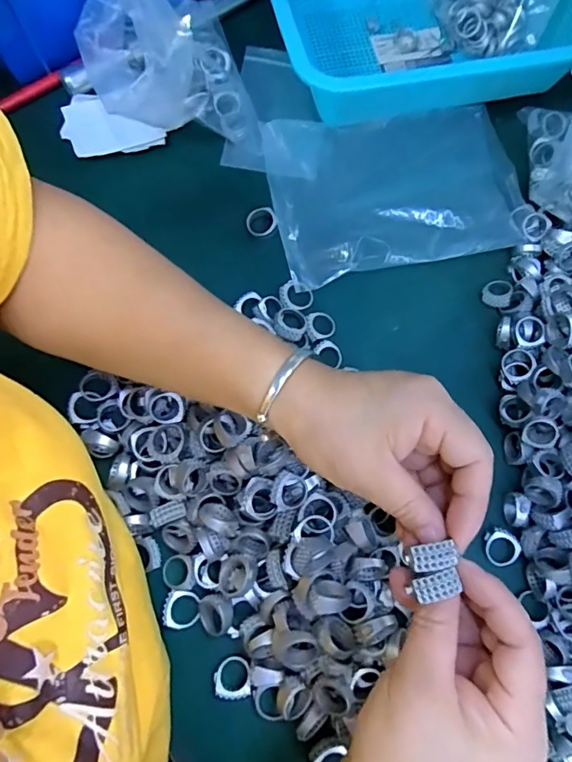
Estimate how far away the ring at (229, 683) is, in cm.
30.1
